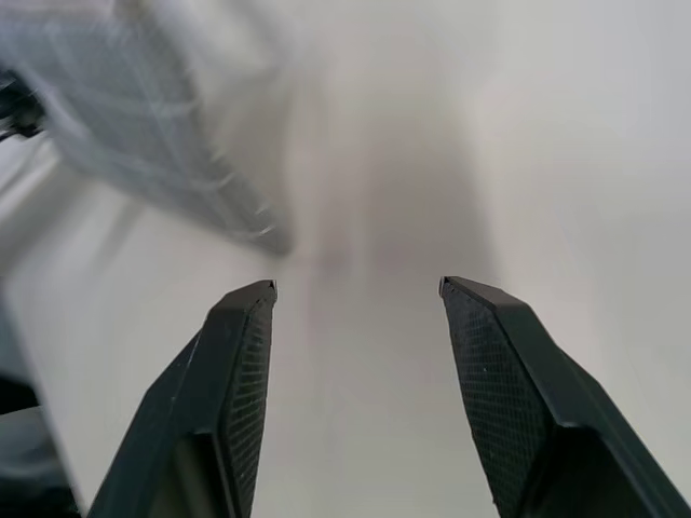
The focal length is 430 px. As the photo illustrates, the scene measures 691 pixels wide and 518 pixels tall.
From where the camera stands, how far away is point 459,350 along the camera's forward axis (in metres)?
0.09

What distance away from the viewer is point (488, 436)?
0.242 feet

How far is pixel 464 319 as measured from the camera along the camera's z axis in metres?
0.09

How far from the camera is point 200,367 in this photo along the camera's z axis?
0.210 feet

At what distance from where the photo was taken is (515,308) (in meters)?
0.07

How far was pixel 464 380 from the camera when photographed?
88mm

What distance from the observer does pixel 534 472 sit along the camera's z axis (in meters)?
0.06

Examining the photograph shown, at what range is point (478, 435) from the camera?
7.8cm

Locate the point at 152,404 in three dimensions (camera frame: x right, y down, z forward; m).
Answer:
(-0.027, 0.021, 0.061)

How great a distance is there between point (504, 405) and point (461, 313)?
25mm

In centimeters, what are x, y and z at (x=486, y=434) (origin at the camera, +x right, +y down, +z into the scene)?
(2.6, 3.1, 7.4)

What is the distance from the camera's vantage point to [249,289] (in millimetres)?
87

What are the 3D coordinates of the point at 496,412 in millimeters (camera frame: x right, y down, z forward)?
(26, 26, 70)
